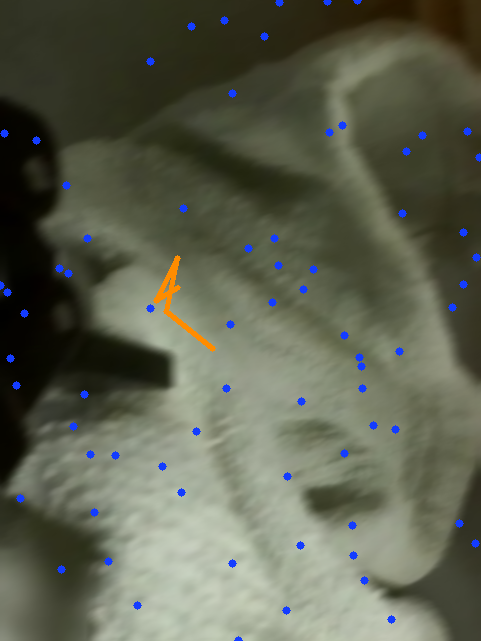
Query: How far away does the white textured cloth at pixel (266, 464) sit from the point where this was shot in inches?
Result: 6.4 in
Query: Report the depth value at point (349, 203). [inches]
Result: 6.5 in
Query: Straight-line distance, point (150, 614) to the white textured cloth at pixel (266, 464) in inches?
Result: 1.6 in
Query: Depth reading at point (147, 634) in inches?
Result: 5.4 in
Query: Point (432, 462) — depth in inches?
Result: 7.3 in
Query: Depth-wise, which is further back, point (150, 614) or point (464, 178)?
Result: point (464, 178)
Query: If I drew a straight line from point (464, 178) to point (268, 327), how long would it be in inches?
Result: 2.0 in
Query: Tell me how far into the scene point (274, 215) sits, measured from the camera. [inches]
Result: 7.0 in
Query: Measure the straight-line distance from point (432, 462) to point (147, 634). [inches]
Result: 3.2 in
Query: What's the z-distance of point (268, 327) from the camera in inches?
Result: 7.0 in
